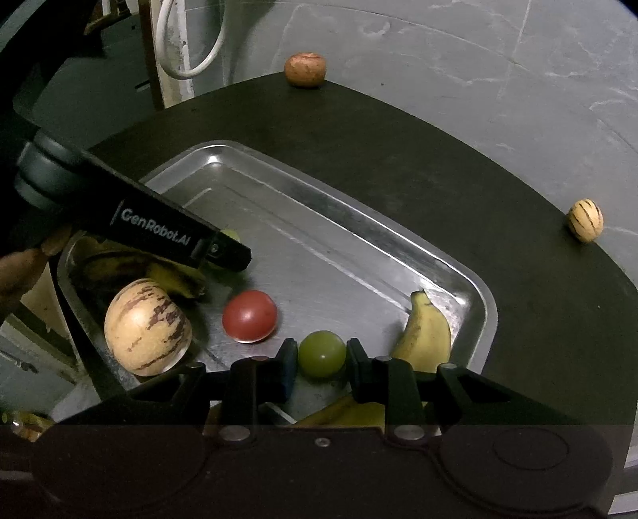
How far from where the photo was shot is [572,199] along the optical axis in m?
0.29

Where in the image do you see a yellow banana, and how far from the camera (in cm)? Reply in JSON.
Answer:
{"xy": [427, 339], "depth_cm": 14.8}

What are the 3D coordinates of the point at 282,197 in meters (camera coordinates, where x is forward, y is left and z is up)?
(0.247, 0.035, 0.067)

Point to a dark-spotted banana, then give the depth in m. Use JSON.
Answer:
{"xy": [120, 268], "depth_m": 0.160}

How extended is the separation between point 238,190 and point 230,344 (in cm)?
14.1

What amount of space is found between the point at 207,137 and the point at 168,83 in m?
0.45

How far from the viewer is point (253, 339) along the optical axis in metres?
0.16

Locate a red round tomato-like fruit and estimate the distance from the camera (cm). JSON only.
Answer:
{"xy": [249, 315], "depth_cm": 16.0}

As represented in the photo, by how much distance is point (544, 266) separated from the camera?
240 mm

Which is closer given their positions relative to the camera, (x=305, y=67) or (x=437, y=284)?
(x=437, y=284)

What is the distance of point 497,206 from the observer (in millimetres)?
281

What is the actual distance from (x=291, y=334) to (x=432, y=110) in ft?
1.23

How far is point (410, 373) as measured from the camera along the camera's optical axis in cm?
8.7

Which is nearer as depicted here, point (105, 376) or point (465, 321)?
point (105, 376)

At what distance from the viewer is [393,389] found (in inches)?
3.09

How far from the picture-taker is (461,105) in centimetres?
32.8

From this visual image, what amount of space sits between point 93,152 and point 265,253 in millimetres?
316

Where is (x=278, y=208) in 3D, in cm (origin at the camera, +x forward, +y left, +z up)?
(23.9, 3.7, 5.6)

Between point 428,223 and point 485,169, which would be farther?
point 485,169

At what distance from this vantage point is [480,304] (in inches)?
7.54
